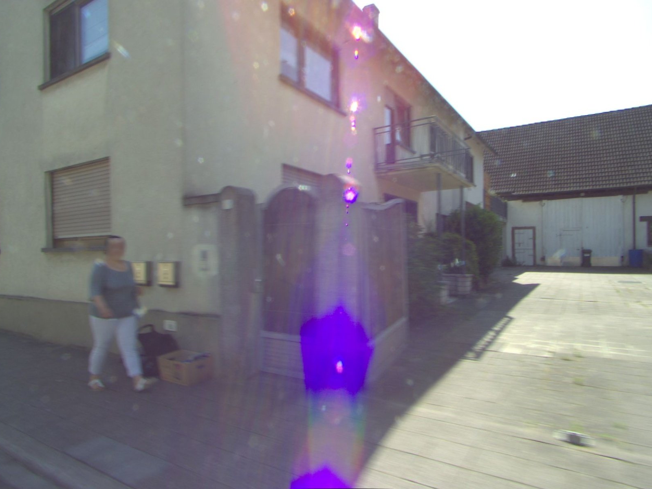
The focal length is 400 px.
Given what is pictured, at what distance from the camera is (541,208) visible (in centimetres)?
2270

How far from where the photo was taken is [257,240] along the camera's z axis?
182 inches

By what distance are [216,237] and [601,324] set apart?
22.1 feet

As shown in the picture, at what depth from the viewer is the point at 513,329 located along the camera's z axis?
6.73 metres

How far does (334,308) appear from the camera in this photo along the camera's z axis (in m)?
3.72

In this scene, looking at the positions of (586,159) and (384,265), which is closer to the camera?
(384,265)

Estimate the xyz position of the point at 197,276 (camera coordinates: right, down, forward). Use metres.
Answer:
(-1.54, 0.37, 4.89)

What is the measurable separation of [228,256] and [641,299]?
11125 millimetres

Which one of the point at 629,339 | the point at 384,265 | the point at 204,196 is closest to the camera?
the point at 384,265

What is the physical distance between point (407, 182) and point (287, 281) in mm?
6537

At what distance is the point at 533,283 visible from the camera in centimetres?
1422

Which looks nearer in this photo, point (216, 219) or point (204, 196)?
point (216, 219)

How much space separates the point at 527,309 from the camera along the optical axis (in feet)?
28.5

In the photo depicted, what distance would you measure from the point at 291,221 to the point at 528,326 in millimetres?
4953

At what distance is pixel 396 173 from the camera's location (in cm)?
910

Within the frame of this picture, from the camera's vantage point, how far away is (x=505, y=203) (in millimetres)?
22939

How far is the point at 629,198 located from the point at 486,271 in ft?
44.8

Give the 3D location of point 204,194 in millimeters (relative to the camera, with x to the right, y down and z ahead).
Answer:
(-1579, -616, 5284)

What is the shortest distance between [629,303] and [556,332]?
4635 mm

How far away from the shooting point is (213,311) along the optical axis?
4703 millimetres

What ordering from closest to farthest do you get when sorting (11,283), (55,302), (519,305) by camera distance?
(55,302) → (11,283) → (519,305)

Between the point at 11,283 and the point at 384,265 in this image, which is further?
the point at 11,283

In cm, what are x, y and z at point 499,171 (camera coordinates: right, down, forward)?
(1103, -445, 2502)
